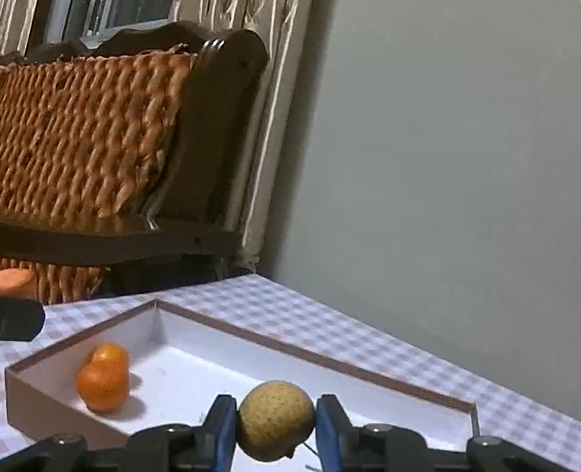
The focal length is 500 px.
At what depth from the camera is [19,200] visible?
38.51 inches

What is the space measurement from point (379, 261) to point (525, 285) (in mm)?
227

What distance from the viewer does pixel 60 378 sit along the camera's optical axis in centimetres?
34.8

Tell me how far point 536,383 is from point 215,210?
1.877ft

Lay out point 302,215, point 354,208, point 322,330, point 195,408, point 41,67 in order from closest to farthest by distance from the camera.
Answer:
point 195,408 → point 322,330 → point 354,208 → point 302,215 → point 41,67

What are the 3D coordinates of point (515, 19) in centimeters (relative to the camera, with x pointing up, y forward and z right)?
(31.3, 60.7, 31.5)

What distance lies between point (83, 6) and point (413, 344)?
1.874 m

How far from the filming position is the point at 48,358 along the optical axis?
33.8 centimetres

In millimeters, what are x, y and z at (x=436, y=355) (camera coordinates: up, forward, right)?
(-169, 685, 211)

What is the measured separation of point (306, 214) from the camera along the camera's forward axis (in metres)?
0.838

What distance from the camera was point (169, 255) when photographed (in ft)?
2.299

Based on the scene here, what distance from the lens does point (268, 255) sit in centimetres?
88.8

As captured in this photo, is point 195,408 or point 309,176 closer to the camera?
point 195,408

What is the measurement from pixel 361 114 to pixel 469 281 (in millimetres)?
307

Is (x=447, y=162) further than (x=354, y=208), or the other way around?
(x=354, y=208)

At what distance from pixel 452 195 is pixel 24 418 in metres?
0.590

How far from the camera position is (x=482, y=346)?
0.639 metres

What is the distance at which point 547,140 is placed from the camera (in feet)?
1.923

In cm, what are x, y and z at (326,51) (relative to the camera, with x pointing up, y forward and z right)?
(31.6, 81.1, 6.1)

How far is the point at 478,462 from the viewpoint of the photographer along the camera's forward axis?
0.079 metres

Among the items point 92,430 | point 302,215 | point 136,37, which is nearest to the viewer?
point 92,430

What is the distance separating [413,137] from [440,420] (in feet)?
1.426
